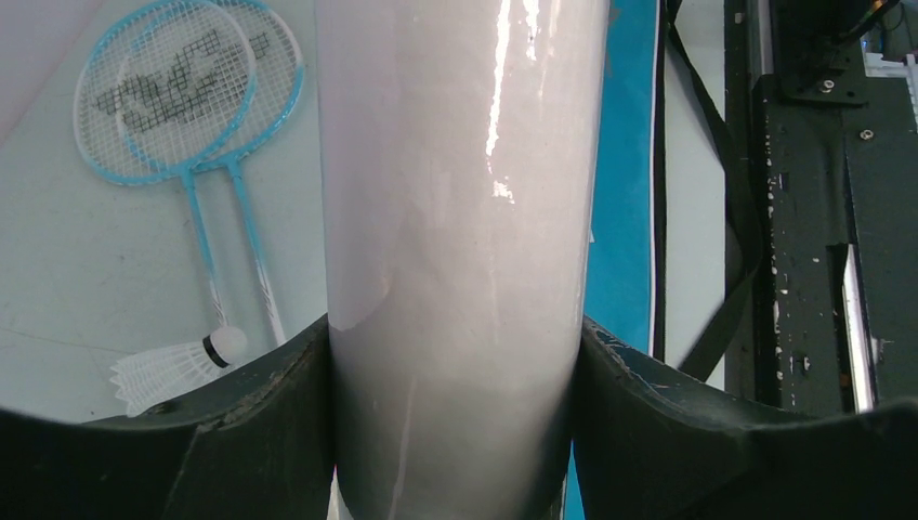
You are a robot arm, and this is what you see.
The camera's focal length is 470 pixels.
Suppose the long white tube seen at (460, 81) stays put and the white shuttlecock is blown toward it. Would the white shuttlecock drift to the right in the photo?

yes

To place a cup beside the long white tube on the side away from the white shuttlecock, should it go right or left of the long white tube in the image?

right

